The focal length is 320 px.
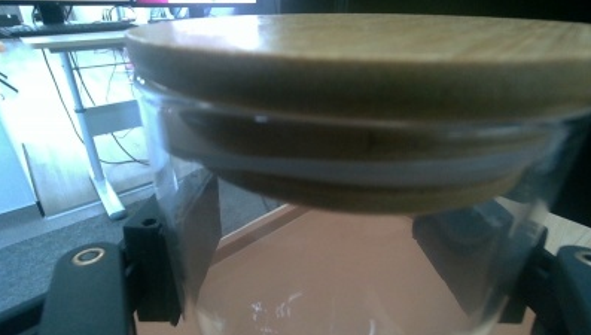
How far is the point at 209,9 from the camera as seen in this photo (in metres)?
1.65

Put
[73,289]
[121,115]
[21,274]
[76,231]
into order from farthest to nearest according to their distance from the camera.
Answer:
[121,115] → [76,231] → [21,274] → [73,289]

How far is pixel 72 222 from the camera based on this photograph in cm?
140.6

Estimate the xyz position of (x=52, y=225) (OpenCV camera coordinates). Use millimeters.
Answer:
(-1051, 251, 1366)

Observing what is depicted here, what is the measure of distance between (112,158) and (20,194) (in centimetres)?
49.7

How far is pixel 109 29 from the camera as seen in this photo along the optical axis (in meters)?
1.27

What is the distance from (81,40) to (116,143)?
0.87 meters

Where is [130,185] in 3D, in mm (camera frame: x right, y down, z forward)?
(-872, 94, 1679)

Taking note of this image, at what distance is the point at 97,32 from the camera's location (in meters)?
1.23

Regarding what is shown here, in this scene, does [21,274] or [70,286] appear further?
[21,274]

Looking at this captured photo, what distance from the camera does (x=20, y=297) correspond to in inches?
42.09

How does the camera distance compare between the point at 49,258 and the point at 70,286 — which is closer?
the point at 70,286

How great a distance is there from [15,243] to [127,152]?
2.395 ft

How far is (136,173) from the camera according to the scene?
1.77 meters

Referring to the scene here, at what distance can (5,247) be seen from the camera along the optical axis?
1249 mm

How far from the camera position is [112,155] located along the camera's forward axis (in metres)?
1.84

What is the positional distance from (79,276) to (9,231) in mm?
1728

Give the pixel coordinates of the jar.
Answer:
(346, 285)
